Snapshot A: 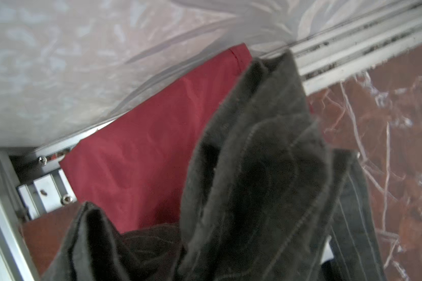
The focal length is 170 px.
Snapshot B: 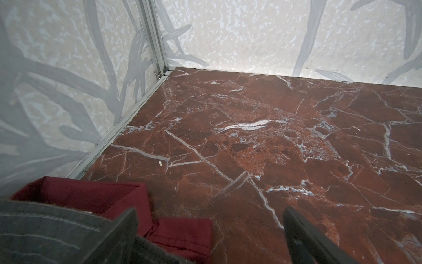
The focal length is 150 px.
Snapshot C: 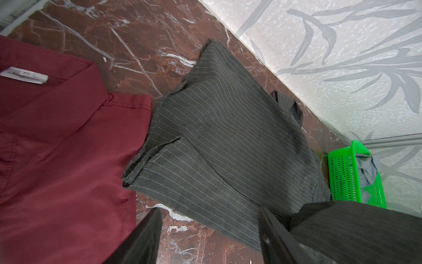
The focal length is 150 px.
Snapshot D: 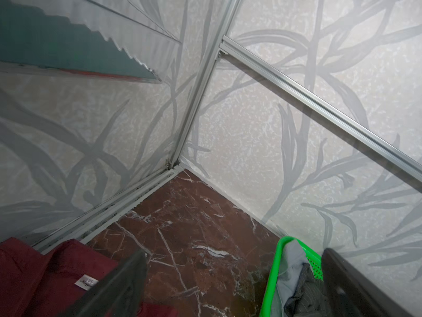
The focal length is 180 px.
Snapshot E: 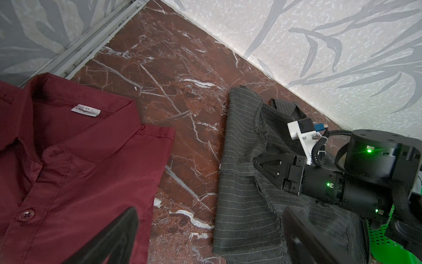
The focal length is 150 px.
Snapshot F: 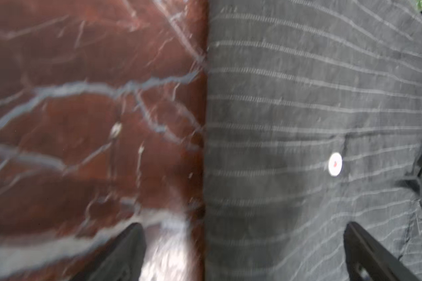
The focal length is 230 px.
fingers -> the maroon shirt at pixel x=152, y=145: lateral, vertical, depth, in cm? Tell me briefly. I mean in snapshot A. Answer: 5.8 centimeters to the left, 1.4 centimeters up and 10.1 centimeters forward from the fingertips.
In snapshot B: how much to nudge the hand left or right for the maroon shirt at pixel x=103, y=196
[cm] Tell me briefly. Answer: Should be 11.4 centimeters to the left.
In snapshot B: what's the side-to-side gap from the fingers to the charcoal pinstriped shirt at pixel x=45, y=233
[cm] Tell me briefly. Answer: Should be 10.9 centimeters to the left.
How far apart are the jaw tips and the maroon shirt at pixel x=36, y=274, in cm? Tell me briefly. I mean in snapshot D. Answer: About 31.6 centimeters from the maroon shirt at pixel x=36, y=274.
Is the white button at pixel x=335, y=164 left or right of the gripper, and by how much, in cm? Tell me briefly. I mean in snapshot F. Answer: Around 5.3 centimeters to the right.
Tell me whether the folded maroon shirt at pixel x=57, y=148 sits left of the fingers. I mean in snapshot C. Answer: yep
